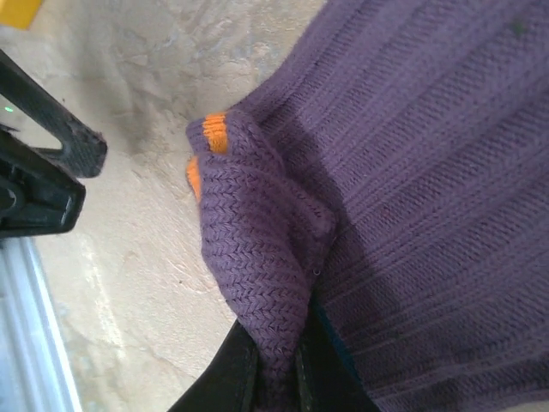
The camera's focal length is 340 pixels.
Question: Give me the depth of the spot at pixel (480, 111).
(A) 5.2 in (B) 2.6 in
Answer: B

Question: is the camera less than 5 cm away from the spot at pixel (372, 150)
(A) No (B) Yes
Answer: A

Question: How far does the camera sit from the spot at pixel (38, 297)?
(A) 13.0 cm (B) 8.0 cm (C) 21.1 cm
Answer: C

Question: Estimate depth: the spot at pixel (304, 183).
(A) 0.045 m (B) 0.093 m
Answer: B

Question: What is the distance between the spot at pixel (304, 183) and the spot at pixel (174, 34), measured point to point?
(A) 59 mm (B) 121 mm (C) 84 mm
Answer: C

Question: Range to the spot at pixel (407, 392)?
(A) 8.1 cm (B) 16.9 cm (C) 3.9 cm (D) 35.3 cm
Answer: A

